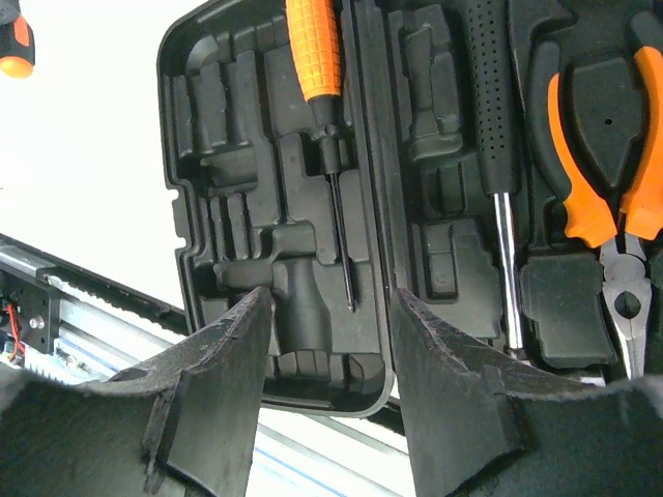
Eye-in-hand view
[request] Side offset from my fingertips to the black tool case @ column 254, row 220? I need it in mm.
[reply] 49 mm left.
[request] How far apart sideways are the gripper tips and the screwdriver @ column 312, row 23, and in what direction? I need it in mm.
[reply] 9 mm left.
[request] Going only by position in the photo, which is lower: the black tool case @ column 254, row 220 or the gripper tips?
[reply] The gripper tips.
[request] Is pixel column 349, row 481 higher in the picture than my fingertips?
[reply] No.
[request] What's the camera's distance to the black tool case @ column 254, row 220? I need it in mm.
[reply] Around 257 mm.
